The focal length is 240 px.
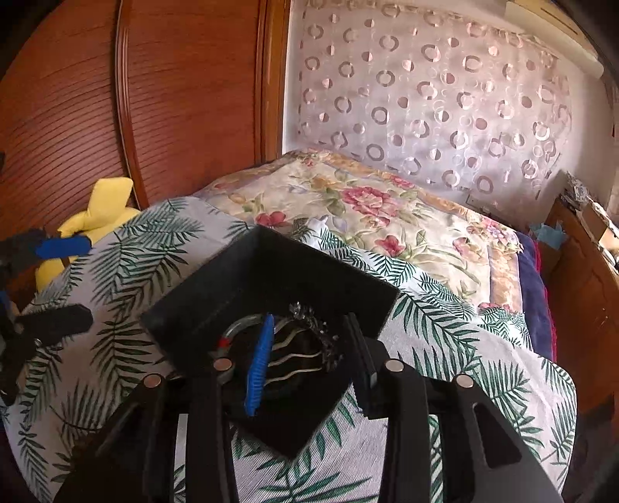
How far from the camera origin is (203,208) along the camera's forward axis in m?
0.33

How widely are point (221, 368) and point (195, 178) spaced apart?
1050 mm

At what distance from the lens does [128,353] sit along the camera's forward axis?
155mm

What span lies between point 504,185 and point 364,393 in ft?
6.58

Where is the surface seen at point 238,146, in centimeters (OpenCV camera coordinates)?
(-35.0, -57.2, 106.2)

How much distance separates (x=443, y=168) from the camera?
5.027 feet

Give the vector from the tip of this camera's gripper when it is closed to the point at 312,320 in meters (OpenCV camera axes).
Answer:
(0.002, 0.009, 0.050)

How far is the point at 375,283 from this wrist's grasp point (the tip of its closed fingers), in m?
0.06

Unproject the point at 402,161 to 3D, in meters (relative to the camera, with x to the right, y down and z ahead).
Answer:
(0.754, -0.800, 1.685)

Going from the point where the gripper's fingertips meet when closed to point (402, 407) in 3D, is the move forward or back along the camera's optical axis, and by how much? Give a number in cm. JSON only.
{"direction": "back", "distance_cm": 7.2}

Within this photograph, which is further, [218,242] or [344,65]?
[344,65]

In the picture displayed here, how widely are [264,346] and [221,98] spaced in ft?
3.63

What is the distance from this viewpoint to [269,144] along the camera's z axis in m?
1.26

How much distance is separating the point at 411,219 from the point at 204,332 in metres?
0.90

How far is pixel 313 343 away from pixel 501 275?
2.853ft

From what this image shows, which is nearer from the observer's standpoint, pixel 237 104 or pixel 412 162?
pixel 237 104

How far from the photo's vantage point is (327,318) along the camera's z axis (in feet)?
0.60

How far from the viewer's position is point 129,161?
0.60m

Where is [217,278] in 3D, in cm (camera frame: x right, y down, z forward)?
(-7.1, 1.3, 17.7)

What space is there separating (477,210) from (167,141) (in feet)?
6.79

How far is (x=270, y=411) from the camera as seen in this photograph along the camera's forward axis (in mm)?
132

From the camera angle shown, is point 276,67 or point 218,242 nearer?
point 218,242

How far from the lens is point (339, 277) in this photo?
0.559ft

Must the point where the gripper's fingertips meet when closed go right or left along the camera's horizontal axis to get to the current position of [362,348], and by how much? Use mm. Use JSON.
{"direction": "right", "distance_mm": 21}

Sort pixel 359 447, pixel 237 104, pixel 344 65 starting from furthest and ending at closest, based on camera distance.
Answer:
pixel 344 65, pixel 237 104, pixel 359 447

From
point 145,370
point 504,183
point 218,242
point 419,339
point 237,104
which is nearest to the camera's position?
point 145,370

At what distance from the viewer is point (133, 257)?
243 millimetres
